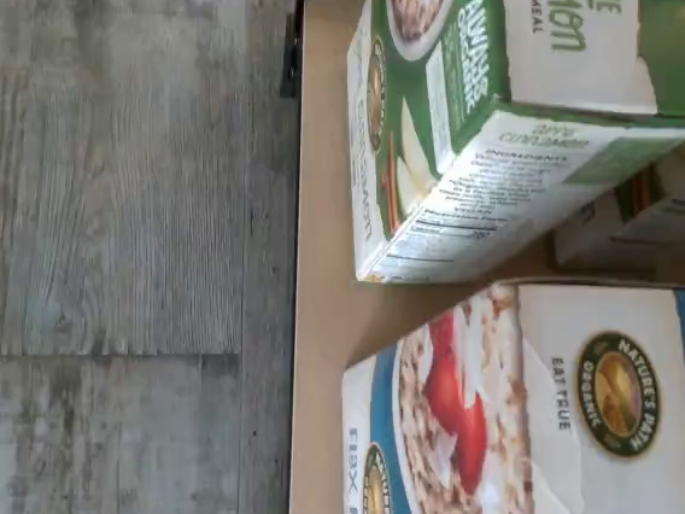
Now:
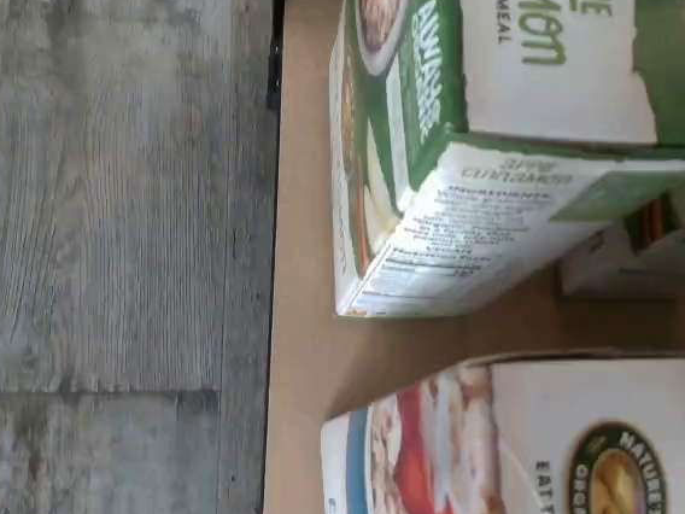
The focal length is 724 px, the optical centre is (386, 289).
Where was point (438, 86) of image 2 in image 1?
[485, 66]
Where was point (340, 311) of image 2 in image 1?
[360, 276]
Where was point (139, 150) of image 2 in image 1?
[162, 133]
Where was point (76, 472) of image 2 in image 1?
[109, 428]
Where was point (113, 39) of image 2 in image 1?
[136, 29]
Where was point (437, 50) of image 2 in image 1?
[484, 37]
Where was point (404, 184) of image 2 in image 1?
[446, 149]
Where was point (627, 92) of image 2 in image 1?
[633, 73]
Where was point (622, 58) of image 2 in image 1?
[629, 46]
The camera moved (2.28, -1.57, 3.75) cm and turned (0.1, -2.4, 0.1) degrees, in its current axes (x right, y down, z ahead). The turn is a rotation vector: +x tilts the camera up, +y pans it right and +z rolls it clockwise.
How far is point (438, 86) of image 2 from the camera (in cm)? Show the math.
Same point in image 1: (485, 66)
Lens distortion: small
Corrected for the turn = (485, 66) rotated by (-0.1, 2.4, -0.1) degrees = (516, 66)
Disparity in x = 516 − 438 = 78 px
Pixels from centre = 516 − 386 = 130 px
Depth = (focal length × move right − pixels from centre × move ahead) ÷ disparity = (724 × 2.28 − 130 × 3.75) ÷ 78 = (1650.72 − 487.5) ÷ 78 = 1163.22 ÷ 78 = 14.9 cm
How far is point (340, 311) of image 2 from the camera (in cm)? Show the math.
Same point in image 1: (360, 276)
Lens distortion: small
Corrected for the turn = (360, 276) rotated by (-0.1, 2.4, -0.1) degrees = (390, 277)
Disparity in x = 390 − 340 = 50 px
Pixels from centre = 390 − 386 = 4 px
Depth = (focal length × move right − pixels from centre × move ahead) ÷ disparity = (724 × 2.28 − 4 × 3.75) ÷ 50 = (1650.72 − 15) ÷ 50 = 1635.72 ÷ 50 = 32.7 cm
